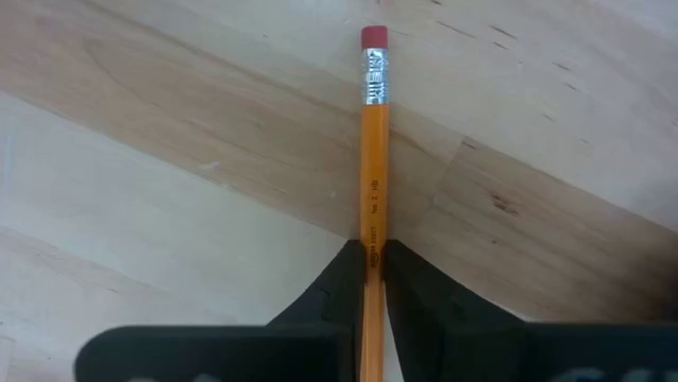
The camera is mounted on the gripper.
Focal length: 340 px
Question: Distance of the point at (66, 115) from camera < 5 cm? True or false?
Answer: False

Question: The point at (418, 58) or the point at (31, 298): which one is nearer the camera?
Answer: Closer: the point at (418, 58)

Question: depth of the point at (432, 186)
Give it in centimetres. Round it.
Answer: 10 cm.

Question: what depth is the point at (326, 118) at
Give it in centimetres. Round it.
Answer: The camera is 10 cm from the point at (326, 118).

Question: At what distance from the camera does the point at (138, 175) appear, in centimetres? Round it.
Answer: That's 10 cm.

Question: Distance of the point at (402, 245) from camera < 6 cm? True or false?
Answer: False

